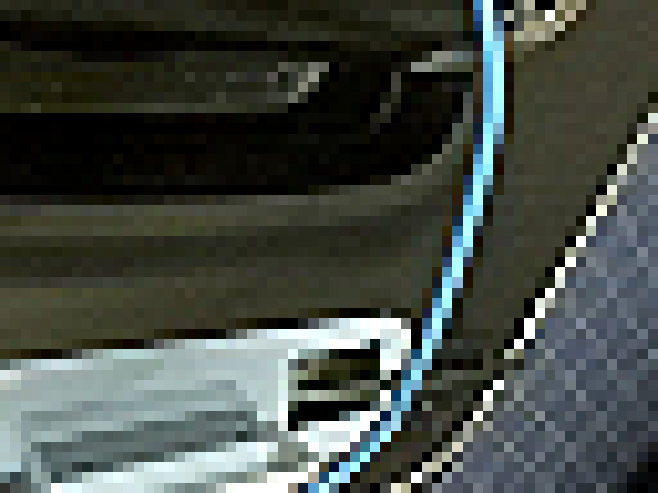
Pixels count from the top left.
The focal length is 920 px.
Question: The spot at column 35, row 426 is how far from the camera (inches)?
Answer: 10.3

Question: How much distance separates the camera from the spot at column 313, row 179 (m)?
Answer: 0.281

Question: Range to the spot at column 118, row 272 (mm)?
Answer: 262

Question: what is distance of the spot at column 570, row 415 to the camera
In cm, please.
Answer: 105.0

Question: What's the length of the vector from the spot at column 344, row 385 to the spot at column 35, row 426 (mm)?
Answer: 110

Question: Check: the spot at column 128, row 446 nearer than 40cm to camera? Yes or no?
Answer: yes

